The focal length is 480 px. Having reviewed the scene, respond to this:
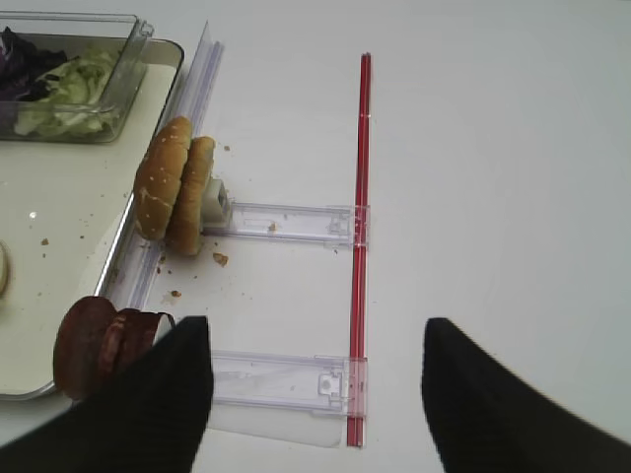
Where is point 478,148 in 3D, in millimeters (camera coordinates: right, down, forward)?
(150, -68, 451)

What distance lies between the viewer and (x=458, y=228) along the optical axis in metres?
0.400

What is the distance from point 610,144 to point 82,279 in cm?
47.5

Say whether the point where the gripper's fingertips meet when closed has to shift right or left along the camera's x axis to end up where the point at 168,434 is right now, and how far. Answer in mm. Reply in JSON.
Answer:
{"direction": "left", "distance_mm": 27}

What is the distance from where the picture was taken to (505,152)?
0.449 metres

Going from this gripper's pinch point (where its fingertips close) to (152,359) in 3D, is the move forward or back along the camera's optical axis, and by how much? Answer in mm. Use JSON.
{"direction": "back", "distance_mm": 26}

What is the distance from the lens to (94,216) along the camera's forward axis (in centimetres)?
40.0

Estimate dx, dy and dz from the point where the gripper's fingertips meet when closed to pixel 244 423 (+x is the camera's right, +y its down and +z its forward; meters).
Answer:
(-0.048, 0.097, 0.193)

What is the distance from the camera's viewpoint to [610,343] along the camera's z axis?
1.130ft

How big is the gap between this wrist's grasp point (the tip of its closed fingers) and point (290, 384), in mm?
221

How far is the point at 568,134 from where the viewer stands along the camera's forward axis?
46.1 centimetres

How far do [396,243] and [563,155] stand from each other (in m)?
0.188

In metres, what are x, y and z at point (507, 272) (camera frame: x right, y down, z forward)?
(0.147, 0.040, 0.376)

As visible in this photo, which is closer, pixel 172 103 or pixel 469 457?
pixel 469 457

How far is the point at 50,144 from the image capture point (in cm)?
44.6

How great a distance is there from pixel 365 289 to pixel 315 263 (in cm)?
4.4

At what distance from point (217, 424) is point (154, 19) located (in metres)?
0.459

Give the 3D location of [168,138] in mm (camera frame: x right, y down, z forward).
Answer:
(-100, -55, 322)

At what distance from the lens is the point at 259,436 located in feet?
1.011

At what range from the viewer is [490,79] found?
50.7cm

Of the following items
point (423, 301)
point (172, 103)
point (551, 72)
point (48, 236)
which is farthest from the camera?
point (551, 72)

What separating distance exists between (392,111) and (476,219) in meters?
0.142

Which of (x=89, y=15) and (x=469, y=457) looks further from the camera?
(x=89, y=15)

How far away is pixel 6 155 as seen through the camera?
17.23 inches

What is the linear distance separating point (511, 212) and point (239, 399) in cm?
26.5

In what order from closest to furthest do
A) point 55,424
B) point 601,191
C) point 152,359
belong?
point 55,424 → point 152,359 → point 601,191

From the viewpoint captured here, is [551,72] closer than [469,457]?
No
